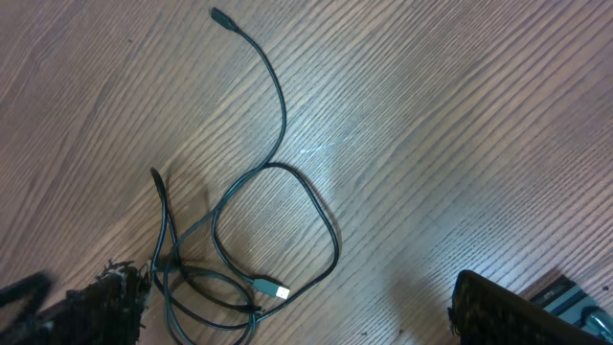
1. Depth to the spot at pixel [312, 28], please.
12.4 in
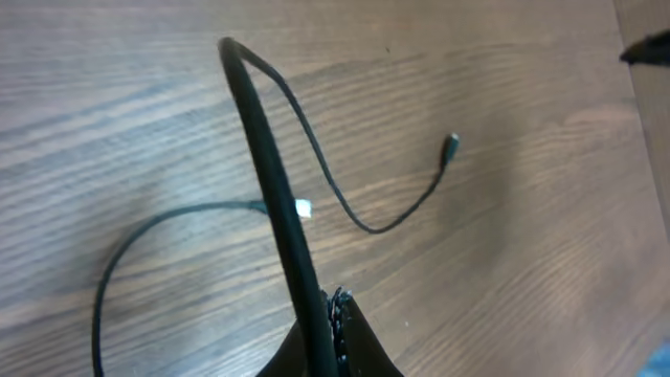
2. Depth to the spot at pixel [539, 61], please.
18.9 in
